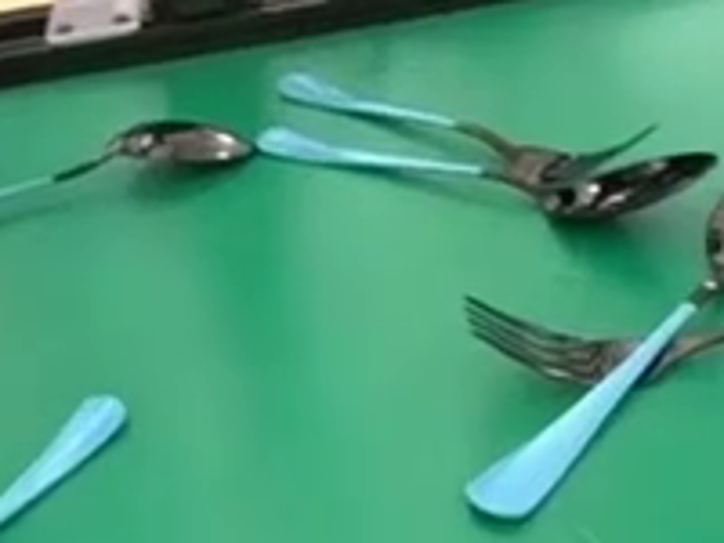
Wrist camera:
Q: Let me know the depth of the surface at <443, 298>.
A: The camera sees the surface at <443, 298> at a depth of 422 millimetres.
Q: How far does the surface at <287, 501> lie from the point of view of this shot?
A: The scene depth at the surface at <287, 501> is 342 millimetres.
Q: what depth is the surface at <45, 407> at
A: In this image, the depth of the surface at <45, 407> is roughly 389 millimetres.
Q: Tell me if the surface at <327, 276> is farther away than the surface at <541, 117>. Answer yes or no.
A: no
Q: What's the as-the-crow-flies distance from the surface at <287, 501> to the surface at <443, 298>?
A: As the crow flies, the surface at <287, 501> to the surface at <443, 298> is 110 millimetres.
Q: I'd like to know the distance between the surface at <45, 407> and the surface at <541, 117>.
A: Between the surface at <45, 407> and the surface at <541, 117>, the distance is 254 millimetres.
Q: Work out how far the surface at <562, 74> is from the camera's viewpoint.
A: The z-distance from the camera to the surface at <562, 74> is 558 millimetres.
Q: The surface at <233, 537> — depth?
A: The depth of the surface at <233, 537> is 330 millimetres.
